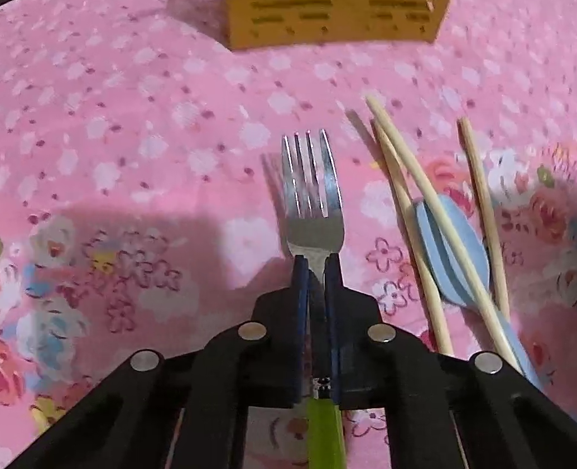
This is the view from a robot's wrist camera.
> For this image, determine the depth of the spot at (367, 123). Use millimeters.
In camera coordinates, the spot at (367, 123) has a depth of 173 millimeters.
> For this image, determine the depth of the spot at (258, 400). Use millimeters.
In camera coordinates, the spot at (258, 400) has a depth of 68 millimeters.
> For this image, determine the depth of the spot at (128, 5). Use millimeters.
In camera coordinates, the spot at (128, 5) has a depth of 214 millimeters.
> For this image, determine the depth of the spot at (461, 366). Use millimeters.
In camera coordinates, the spot at (461, 366) has a depth of 66 millimeters.
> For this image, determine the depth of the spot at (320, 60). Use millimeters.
In camera coordinates, the spot at (320, 60) has a depth of 193 millimeters.
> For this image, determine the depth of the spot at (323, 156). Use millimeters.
In camera coordinates, the spot at (323, 156) has a depth of 157 millimeters.
